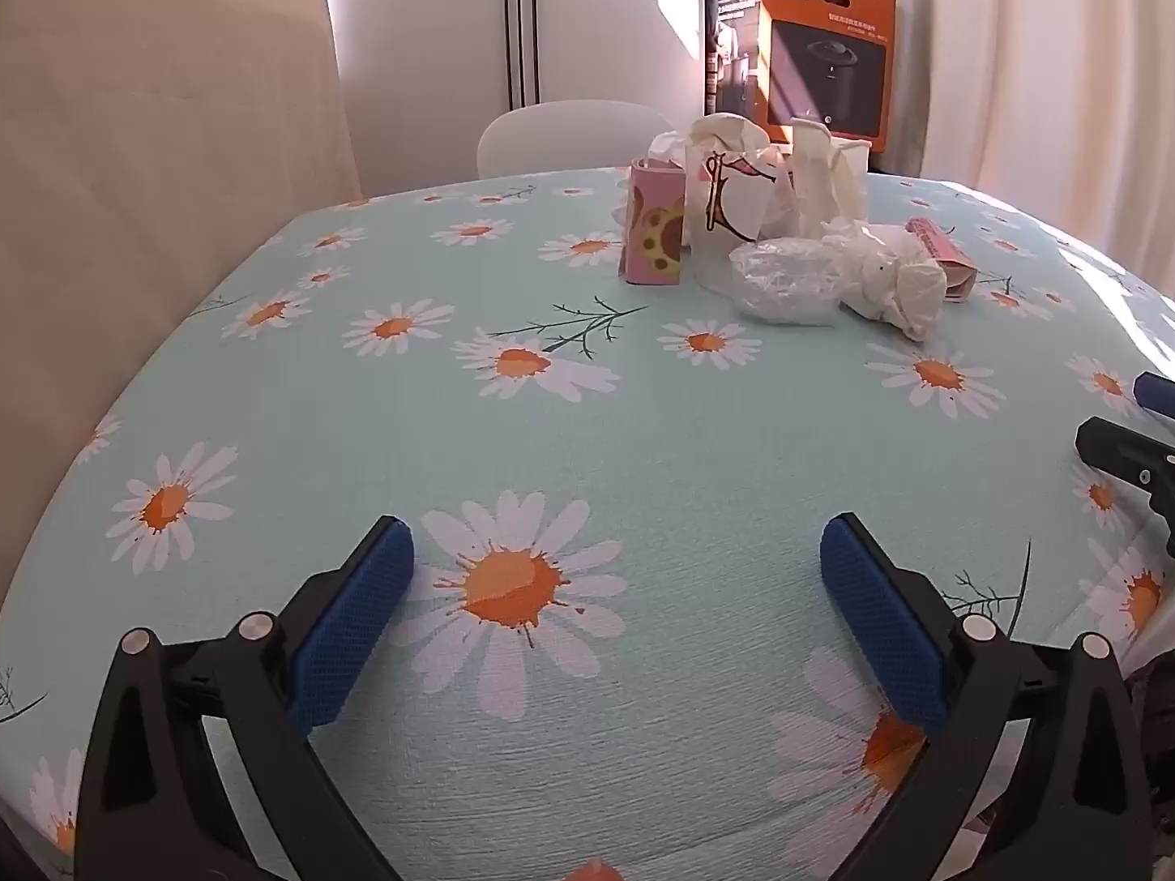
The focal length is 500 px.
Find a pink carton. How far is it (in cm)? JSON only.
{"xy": [656, 186], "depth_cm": 22.0}
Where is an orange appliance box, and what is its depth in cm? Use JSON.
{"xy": [801, 40], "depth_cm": 91.1}
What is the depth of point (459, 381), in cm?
18.2
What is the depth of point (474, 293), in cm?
24.9
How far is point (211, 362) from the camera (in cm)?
19.9
